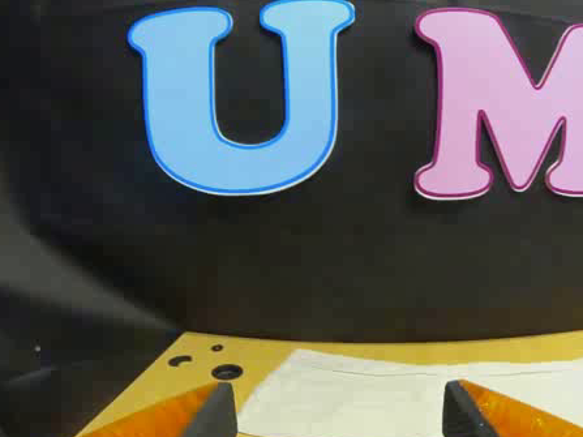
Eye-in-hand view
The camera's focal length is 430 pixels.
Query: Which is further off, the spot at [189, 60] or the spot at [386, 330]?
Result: spot at [386, 330]
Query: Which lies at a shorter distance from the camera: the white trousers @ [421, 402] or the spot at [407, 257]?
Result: white trousers @ [421, 402]
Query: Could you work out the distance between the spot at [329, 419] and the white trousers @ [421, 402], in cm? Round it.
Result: 13
